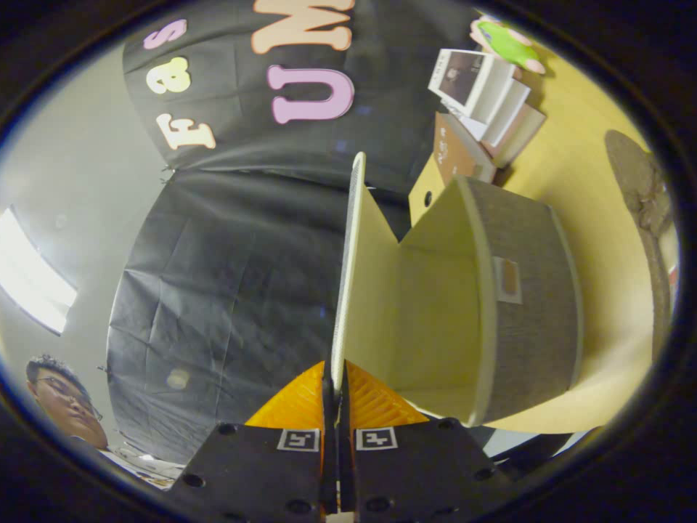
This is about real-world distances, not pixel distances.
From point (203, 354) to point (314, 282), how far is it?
0.543 meters

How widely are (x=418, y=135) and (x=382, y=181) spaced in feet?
1.049

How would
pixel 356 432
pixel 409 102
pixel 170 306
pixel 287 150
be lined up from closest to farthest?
pixel 356 432
pixel 409 102
pixel 170 306
pixel 287 150

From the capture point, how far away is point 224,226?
3.078 feet

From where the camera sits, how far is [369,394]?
95mm

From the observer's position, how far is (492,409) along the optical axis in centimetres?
11.9

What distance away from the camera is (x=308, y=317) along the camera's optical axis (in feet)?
2.712

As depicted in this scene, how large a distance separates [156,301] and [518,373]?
44.64 inches

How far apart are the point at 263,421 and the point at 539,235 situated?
0.284m

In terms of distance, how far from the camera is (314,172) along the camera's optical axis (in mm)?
1025

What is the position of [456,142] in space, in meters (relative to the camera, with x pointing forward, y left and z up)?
(0.392, -0.221, 0.278)

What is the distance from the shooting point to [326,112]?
71.5 centimetres

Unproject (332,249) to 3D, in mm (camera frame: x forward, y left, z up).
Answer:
(943, 65, 55)

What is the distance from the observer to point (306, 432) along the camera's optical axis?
0.197 feet

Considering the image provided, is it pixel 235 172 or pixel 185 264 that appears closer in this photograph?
pixel 185 264

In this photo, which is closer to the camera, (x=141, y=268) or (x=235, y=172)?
(x=141, y=268)

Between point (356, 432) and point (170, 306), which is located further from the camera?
point (170, 306)

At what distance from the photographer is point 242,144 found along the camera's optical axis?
87.6 centimetres

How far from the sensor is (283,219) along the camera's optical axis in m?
0.986

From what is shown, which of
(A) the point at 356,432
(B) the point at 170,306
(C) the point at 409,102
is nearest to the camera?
(A) the point at 356,432

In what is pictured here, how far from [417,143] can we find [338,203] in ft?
1.457

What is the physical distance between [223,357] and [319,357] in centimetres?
35.8

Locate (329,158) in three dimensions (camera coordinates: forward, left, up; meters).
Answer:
(0.936, 0.078, 0.508)
